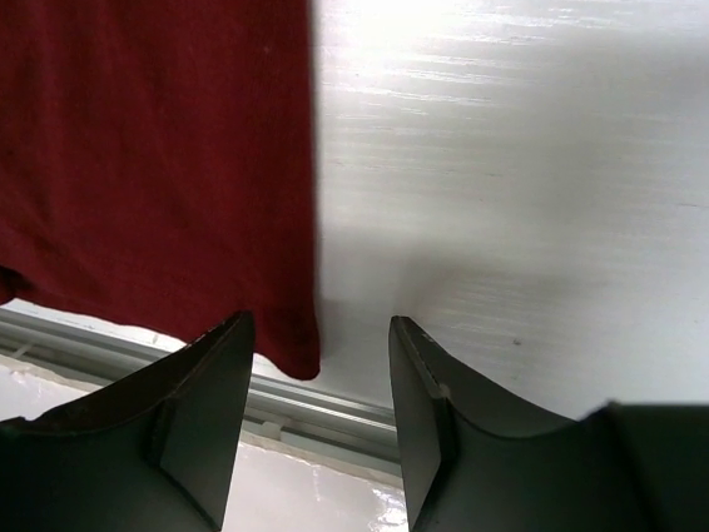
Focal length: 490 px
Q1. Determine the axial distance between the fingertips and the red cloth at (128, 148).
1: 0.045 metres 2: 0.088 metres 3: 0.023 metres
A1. 1

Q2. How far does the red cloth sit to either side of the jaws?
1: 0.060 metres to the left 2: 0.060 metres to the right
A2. 1

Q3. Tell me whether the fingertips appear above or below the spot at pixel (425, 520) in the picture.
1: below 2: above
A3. 2

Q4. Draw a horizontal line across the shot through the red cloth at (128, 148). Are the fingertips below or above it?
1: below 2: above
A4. 1

